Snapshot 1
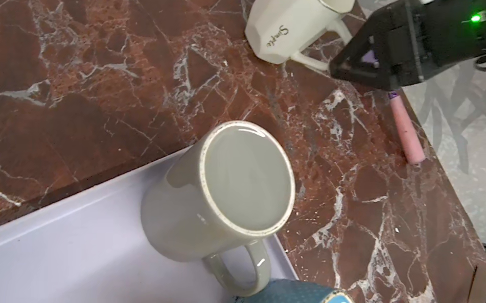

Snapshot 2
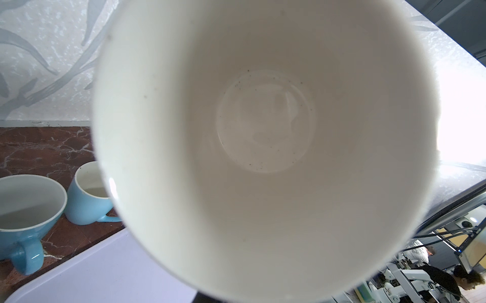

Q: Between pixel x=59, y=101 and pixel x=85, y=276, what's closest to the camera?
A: pixel x=85, y=276
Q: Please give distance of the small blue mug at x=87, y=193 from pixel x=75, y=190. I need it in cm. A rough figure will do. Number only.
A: 2
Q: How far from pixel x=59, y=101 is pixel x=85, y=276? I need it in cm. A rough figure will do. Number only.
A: 41
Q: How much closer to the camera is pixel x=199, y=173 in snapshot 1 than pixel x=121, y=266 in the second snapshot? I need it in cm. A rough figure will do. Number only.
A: 13
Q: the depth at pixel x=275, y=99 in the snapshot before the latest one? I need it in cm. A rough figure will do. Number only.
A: 44
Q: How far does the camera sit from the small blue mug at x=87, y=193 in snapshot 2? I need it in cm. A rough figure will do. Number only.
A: 29
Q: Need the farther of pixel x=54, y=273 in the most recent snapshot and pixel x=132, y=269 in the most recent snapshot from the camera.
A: pixel x=132, y=269 in the most recent snapshot
